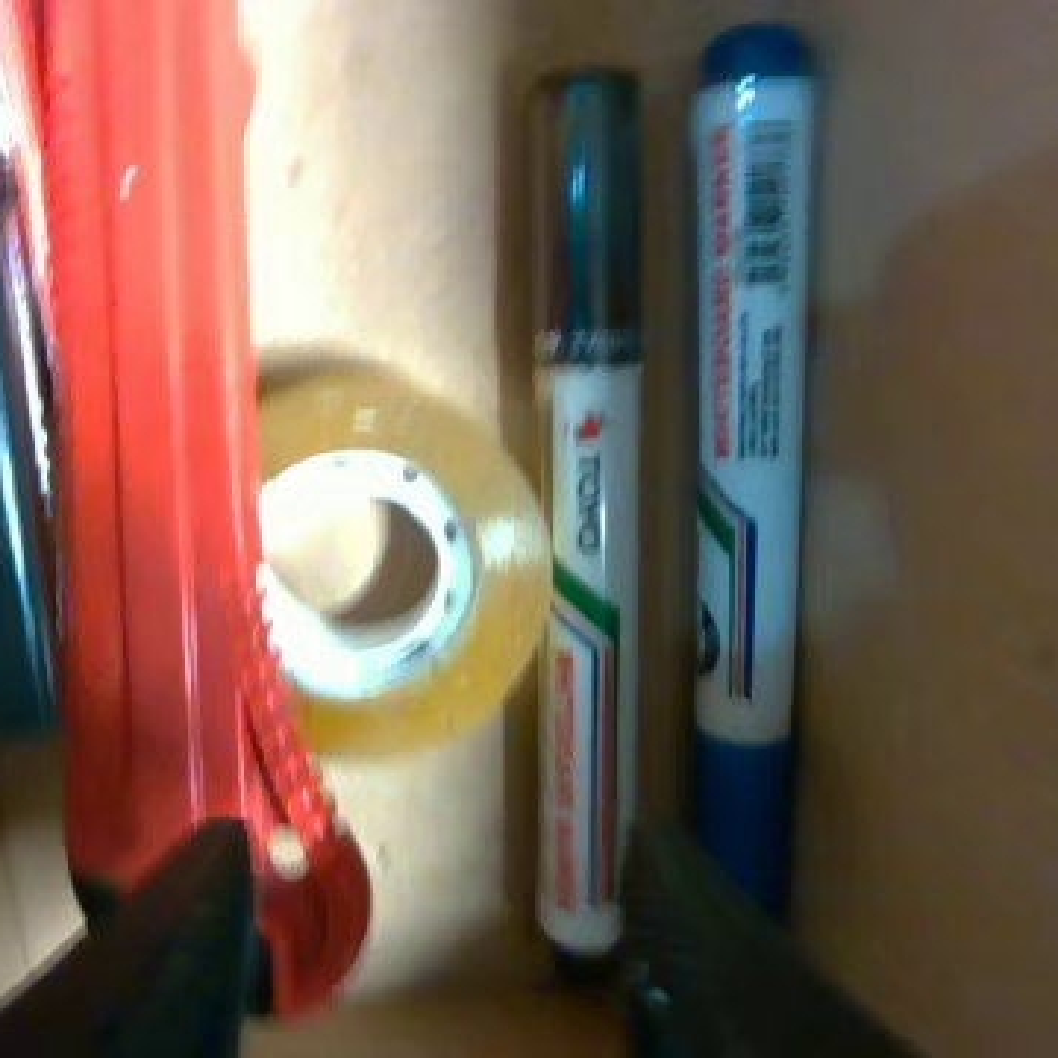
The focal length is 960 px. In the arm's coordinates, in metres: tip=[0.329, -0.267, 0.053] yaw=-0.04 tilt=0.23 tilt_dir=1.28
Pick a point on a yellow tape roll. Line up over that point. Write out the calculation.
Yellow tape roll: at (404, 680)
Where the gripper would land: (397, 683)
Gap right in the image ~ 0.001 m
Gap up in the image ~ 0.000 m
Image right, in the arm's axes = (cos(yaw), sin(yaw)) = (cos(-0.04), sin(-0.04)) = (0.999, -0.040)
Image up, in the arm's axes = (-sin(yaw), cos(yaw)) = (0.040, 0.999)
Move = gap right * image right + gap up * image up = 0.001 * (0.999, -0.040) + 0.000 * (0.040, 0.999) = (0.001, 0.000) m
Target = tip + move = (0.329, -0.267) + (0.001, 0.000) = (0.330, -0.267) m
Distance to move = sqrt(0.001**2 + 0.000**2) = 0.001 m
Lined up before the move (within 0.02 m)? 0.001 < 0.02, so yes
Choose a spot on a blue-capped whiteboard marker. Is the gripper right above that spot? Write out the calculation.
Blue-capped whiteboard marker: at (750, 116)
Where the gripper would land: (397, 683)
Gap right in the image ~ 0.048 m
Gap up in the image ~ 0.080 m
Image right, in the arm's axes = (cos(yaw), sin(yaw)) = (cos(-0.04), sin(-0.04)) = (0.999, -0.040)
Image up, in the arm's axes = (-sin(yaw), cos(yaw)) = (0.040, 0.999)
Move = gap right * image right + gap up * image up = 0.048 * (0.999, -0.040) + 0.080 * (0.040, 0.999) = (0.051, 0.078) m
Target = tip + move = (0.329, -0.267) + (0.051, 0.078) = (0.380, -0.189) m
Distance to move = sqrt(0.051**2 + 0.078**2) = 0.093 m
Lined up (within 0.02 m)? 0.093 >= 0.02, so no
